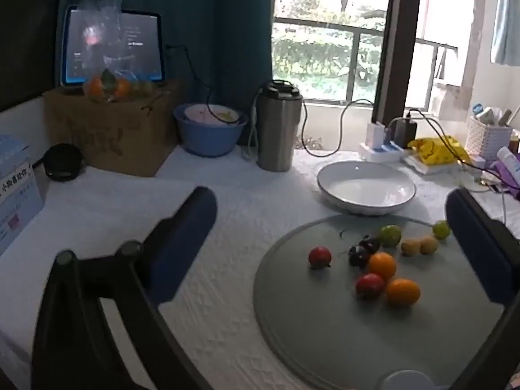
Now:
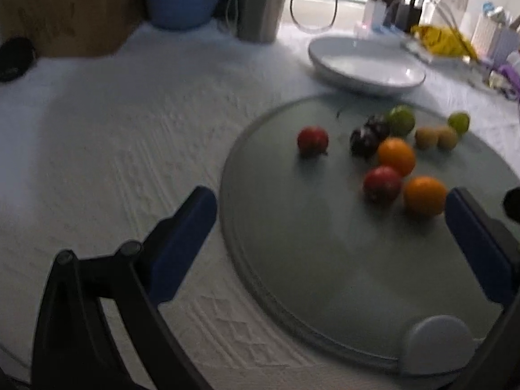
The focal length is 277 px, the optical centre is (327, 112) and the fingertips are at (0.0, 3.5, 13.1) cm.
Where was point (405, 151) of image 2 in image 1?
[389, 260]
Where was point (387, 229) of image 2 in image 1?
[375, 316]
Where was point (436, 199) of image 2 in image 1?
[411, 294]
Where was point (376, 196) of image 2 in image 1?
[364, 295]
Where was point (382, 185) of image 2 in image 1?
[368, 287]
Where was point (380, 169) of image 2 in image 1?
[368, 276]
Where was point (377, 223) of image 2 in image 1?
[367, 312]
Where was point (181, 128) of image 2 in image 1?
[222, 245]
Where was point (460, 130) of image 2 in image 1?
[441, 236]
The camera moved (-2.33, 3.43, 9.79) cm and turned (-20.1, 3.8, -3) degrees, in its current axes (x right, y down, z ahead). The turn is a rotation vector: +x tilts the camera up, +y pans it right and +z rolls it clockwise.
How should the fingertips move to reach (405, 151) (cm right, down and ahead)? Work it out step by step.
Same point in image 1: (389, 260)
Lens distortion: too large to triangulate
Depth ≈ 23.1 cm
Right of the camera ≈ 6.7 cm
Down from the camera ≈ 3.3 cm
From the fingertips = (right, down, depth) - fingertips = (6.7, 3.3, 23.1) - (0.0, 3.5, 13.1) = (6.7, -0.2, 10.0) cm
Would the fingertips close on that exact spot? no
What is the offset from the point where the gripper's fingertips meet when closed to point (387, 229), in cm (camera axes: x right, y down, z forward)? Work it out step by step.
Same point in image 1: (375, 316)
Lens distortion: significant, but it mostly cancels in the depth
Without the rotation = (375, 316) rotated by (20.1, -3.8, 3) degrees = (343, 193)
Disparity in x = 343 - 387 = -44 px
Pixels from centre = 343 - 327 = 16 px
Depth = (focal length × move right - pixels from centre × move ahead) / disparity = (277 × (-2.33) - 16 × 9.79) / (-44) = (-645.41 - 156.64) / (-44) = -802.05 / (-44) = 18.2 cm
Right of the camera ≈ 4.3 cm
Down from the camera ≈ 8.4 cm
From the fingertips = (right, down, depth) - fingertips = (4.3, 8.4, 18.2) - (0.0, 3.5, 13.1) = (4.3, 4.9, 5.1) cm
Would the fingertips close on that exact spot? no
